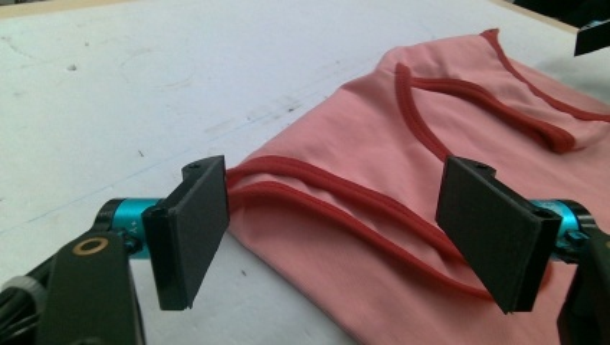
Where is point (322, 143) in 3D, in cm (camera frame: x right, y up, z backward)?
(1.0, 1.7, -17.8)

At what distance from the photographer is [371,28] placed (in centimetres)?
34.1

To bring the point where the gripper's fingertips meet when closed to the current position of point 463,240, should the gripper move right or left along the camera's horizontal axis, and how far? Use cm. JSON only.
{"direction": "right", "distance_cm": 3.7}

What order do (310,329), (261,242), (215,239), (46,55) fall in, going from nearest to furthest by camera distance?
(215,239)
(310,329)
(261,242)
(46,55)

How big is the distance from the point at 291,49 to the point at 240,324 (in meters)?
0.23

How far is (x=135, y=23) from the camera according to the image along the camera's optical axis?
0.27 meters

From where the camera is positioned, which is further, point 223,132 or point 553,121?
point 553,121

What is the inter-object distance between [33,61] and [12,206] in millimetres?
129

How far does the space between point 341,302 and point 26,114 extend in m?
0.20

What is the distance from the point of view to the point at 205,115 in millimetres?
195

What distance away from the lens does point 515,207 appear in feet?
0.23

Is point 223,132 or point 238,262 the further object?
point 223,132

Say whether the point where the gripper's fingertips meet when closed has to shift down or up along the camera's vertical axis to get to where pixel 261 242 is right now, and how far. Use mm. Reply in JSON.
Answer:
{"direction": "down", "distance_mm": 24}

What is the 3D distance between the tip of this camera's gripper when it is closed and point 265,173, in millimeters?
45

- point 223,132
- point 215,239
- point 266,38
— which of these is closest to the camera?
point 215,239

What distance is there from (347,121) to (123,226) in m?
0.15

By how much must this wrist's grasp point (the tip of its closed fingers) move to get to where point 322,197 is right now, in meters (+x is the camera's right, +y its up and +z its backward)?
(-0.001, -0.004, -0.035)

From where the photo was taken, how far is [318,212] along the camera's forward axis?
14.3 centimetres

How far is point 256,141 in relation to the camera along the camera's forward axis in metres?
0.18

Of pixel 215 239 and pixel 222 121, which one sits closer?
pixel 215 239

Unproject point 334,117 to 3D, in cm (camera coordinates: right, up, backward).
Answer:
(1.8, 3.5, -19.5)

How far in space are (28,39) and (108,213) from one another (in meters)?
0.24

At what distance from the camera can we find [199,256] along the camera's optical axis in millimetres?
79

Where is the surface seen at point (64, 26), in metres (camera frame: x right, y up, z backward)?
(-0.191, 0.116, -0.245)

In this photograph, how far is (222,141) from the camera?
0.18 meters

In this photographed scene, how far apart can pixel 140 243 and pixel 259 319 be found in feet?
0.21

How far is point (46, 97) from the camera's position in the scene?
0.19 m
